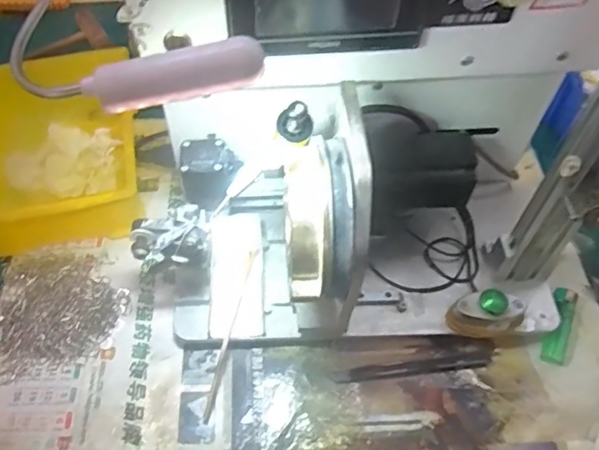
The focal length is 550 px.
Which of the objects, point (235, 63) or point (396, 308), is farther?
point (396, 308)

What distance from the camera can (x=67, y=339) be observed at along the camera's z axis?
49.7cm

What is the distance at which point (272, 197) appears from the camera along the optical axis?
21.90 inches

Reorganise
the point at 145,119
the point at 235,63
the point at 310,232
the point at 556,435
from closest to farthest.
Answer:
the point at 235,63 → the point at 310,232 → the point at 556,435 → the point at 145,119

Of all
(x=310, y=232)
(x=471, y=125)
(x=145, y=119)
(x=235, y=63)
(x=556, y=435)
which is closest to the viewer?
(x=235, y=63)

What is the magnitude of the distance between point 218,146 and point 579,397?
379 mm

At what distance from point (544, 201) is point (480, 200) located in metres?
0.149

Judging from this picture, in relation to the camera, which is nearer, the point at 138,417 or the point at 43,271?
the point at 138,417

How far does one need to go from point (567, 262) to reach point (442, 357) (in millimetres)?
169

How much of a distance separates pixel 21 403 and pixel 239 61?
38.1 cm

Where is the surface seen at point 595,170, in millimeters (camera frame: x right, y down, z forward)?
(209, -38, 417)

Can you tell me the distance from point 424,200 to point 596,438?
23.4 cm

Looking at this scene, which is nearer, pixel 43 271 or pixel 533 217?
pixel 533 217

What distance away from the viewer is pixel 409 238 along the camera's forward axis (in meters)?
0.560

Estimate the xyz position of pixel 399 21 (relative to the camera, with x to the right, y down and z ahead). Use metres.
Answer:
(0.067, -0.140, 0.392)

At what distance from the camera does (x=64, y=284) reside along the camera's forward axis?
53.1 cm

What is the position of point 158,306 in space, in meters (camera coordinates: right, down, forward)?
(-0.140, 0.081, 0.524)

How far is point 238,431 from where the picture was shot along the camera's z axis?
0.459 metres

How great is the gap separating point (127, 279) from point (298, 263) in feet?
0.794

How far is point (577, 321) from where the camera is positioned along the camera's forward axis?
0.528m

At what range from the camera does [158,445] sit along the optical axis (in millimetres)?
448

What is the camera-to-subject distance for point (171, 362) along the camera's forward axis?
492 millimetres

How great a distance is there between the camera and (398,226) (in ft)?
1.844
